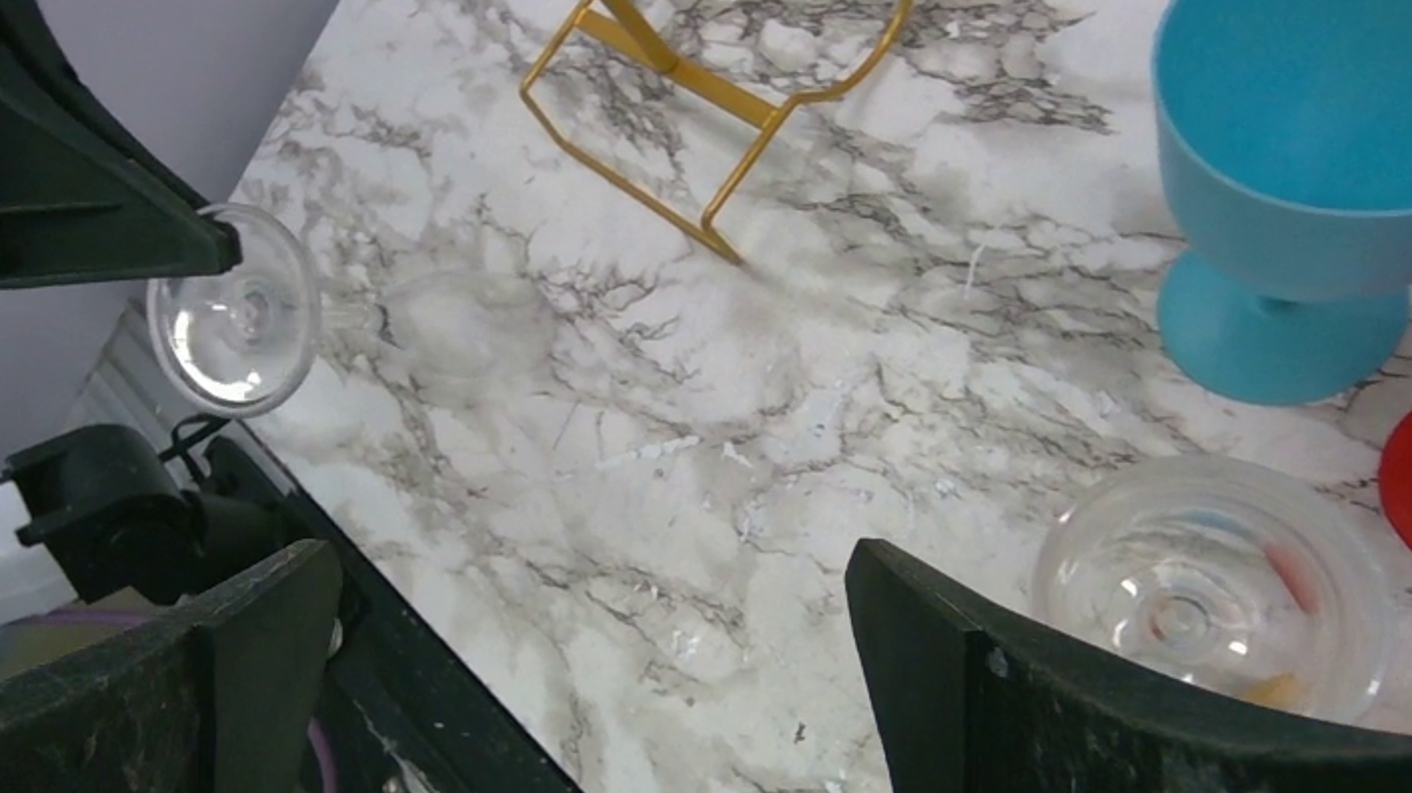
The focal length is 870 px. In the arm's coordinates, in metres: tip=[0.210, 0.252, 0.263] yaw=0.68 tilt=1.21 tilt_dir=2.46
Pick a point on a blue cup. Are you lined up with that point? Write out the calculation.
Blue cup: at (1312, 51)
Spot straight below the gripper: (914, 641)
Error right in the picture ≈ 0.141 m
Error up in the picture ≈ 0.135 m
Picture right, in the arm's axes = (cos(yaw), sin(yaw)) = (cos(0.68), sin(0.68)) = (0.778, 0.629)
Picture up, in the arm's axes = (-sin(yaw), cos(yaw)) = (-0.629, 0.778)
Move = error right × picture right + error up × picture up = 0.141 × (0.778, 0.629) + 0.135 × (-0.629, 0.778) = (0.025, 0.194) m
Goal = tip + move = (0.210, 0.252) + (0.025, 0.194) = (0.235, 0.446) m
Length of the move = √(0.025² + 0.194²) = 0.196 m
Lined up (within 0.02 m)? 0.196 ≥ 0.02, so no
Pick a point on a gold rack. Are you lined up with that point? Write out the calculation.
Gold rack: at (623, 17)
Spot straight below the gripper: (914, 641)
Error right in the picture ≈ -0.080 m
Error up in the picture ≈ 0.275 m
Picture right, in the arm's axes = (cos(yaw), sin(yaw)) = (cos(0.68), sin(0.68)) = (0.778, 0.629)
Picture up, in the arm's axes = (-sin(yaw), cos(yaw)) = (-0.629, 0.778)
Move = error right × picture right + error up × picture up = -0.080 × (0.778, 0.629) + 0.275 × (-0.629, 0.778) = (-0.235, 0.164) m
Goal = tip + move = (0.210, 0.252) + (-0.235, 0.164) = (-0.025, 0.416) m
Length of the move = √((-0.235)² + 0.164²) = 0.287 m
Lined up (within 0.02 m)? 0.287 ≥ 0.02, so no
